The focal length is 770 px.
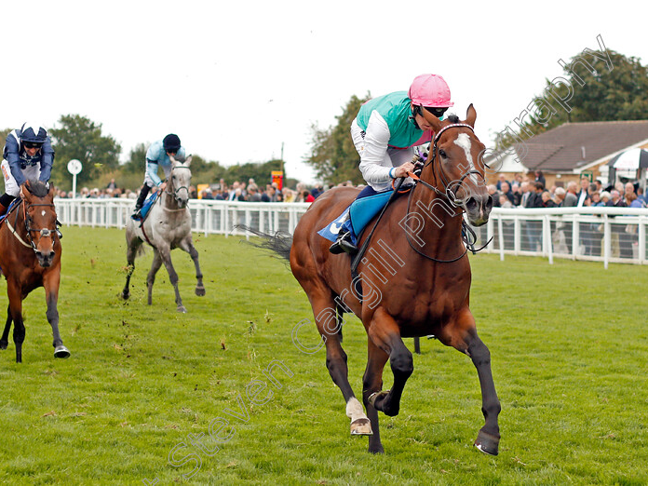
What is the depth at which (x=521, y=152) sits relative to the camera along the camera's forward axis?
204 inches

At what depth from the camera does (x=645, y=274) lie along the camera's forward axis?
13.8m

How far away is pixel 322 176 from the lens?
121ft

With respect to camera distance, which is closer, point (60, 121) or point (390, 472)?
point (390, 472)

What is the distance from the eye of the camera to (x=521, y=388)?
6261 millimetres

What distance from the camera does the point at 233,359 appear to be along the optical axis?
7.41 metres

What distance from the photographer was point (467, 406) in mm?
5776

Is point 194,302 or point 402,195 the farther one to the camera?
point 194,302

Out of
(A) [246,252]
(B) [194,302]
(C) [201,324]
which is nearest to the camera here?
(C) [201,324]

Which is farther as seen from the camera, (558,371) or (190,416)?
(558,371)

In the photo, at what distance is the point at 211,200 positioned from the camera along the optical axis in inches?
965

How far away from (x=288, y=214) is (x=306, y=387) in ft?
51.5

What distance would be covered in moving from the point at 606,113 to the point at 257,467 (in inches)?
1964

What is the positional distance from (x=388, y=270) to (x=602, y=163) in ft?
124

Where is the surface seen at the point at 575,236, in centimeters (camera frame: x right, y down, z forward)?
(514, -14, 1583)

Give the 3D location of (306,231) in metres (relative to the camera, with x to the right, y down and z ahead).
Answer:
(-0.13, -0.09, 5.87)

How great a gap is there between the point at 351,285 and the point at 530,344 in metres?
3.87

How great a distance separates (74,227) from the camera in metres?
29.7

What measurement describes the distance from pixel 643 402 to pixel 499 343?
96.8 inches

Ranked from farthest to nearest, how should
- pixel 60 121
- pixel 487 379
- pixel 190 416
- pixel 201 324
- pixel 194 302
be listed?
pixel 60 121
pixel 194 302
pixel 201 324
pixel 190 416
pixel 487 379

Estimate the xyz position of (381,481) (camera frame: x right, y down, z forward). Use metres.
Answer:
(0.31, 1.30, 4.20)

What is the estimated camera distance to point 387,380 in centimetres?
651

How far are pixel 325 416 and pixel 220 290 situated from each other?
274 inches
